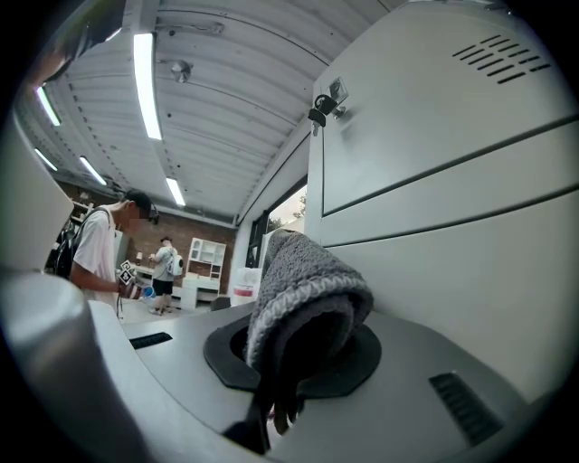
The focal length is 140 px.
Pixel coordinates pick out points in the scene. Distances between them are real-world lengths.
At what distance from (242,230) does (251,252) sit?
77.9 cm

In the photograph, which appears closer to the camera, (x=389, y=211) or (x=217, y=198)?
(x=389, y=211)

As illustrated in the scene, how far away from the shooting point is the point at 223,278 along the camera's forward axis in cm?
371.8

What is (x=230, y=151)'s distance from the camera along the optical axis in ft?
5.84

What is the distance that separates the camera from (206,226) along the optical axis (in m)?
3.76

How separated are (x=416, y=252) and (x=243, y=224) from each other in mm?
3978

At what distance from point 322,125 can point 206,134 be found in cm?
215.6

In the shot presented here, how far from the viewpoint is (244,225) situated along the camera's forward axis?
3.75 meters

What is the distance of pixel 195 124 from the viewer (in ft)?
4.17

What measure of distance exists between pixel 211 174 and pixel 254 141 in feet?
4.03

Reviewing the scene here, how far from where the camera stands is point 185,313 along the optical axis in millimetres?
2500

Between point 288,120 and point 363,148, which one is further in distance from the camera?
point 288,120

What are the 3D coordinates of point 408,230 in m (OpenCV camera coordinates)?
(0.063, 0.000, 0.063)

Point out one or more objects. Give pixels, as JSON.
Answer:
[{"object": "folded cloth", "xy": [308, 280]}]

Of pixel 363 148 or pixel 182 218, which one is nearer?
pixel 363 148

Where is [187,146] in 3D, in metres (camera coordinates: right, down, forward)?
(-1.633, -1.304, 1.590)

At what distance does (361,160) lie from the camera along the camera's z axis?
0.336 ft

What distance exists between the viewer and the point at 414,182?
0.205ft
